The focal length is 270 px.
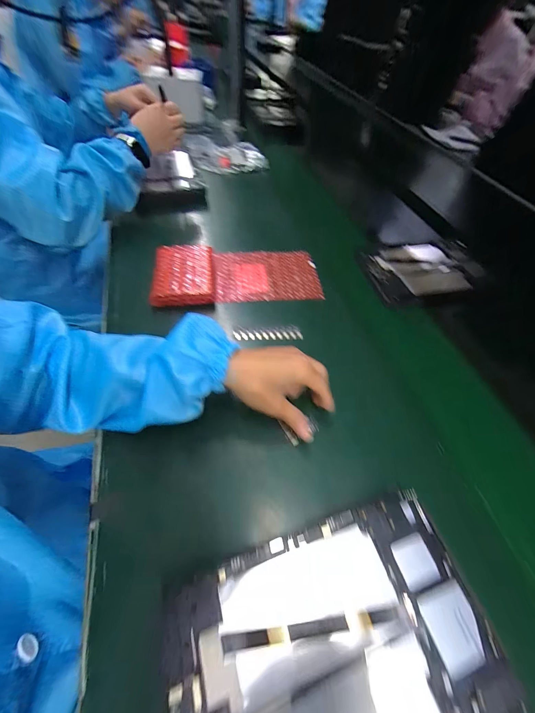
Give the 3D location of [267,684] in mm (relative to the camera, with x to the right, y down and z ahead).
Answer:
(0, 235, 195)

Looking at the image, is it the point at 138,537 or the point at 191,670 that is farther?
the point at 138,537

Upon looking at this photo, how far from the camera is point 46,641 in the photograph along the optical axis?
0.25 m

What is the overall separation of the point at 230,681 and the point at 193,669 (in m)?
0.03

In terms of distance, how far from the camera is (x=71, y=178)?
1.477 feet

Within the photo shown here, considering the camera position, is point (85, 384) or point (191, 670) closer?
point (191, 670)

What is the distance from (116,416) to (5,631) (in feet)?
0.59

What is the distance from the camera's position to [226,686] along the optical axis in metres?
0.19

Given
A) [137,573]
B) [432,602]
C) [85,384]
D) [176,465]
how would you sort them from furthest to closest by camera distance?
1. [176,465]
2. [85,384]
3. [137,573]
4. [432,602]

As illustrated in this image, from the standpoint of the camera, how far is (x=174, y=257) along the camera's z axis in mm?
453

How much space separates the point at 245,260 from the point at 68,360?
325mm

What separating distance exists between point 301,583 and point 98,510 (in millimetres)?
203

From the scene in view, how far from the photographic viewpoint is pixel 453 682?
0.654ft

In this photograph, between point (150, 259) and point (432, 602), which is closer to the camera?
point (432, 602)

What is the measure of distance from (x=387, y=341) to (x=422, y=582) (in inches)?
10.97

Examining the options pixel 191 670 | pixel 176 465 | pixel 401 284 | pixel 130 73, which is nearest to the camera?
pixel 191 670

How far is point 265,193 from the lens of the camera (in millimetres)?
760

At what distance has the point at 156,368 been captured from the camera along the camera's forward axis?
26.2cm

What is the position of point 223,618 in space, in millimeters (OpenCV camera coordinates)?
(-34, 203, 212)

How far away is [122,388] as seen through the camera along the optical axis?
279mm

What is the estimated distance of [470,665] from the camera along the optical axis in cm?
20.4

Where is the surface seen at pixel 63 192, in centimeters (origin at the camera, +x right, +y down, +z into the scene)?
(-33.0, -26.4, 44.1)
